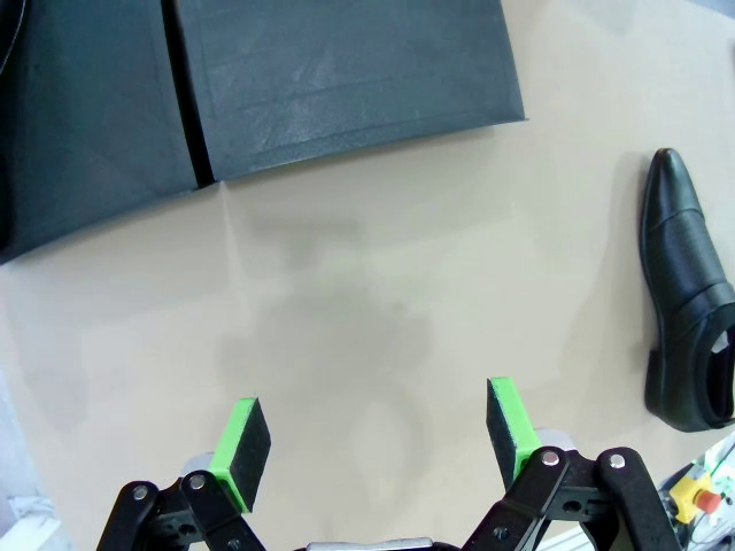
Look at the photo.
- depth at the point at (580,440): 34.6 cm
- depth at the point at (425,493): 33.0 cm
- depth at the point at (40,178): 21.5 cm
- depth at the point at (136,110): 21.9 cm
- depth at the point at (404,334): 32.2 cm
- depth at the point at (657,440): 36.0 cm
